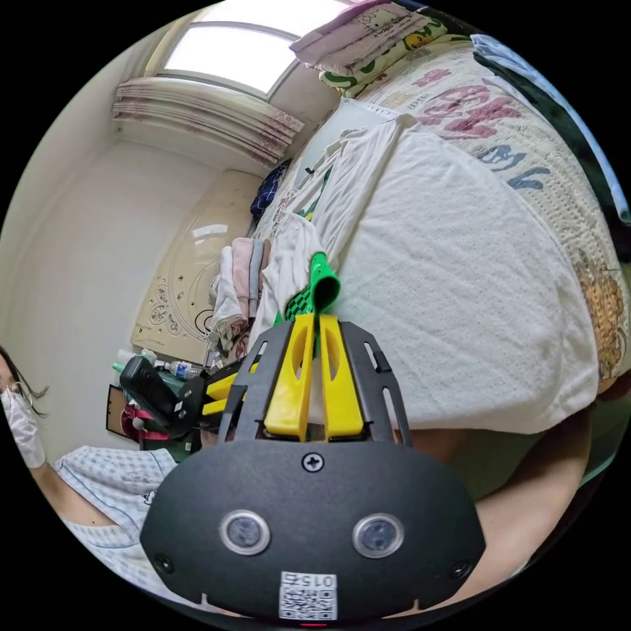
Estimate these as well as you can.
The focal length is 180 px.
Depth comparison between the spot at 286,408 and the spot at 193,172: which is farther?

The spot at 193,172

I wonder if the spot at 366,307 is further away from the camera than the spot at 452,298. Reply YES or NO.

YES

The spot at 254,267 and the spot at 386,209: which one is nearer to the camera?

The spot at 386,209

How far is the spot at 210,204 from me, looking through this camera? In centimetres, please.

Approximately 187.1 cm

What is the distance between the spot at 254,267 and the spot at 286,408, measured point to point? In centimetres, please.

Approximately 90.2 cm

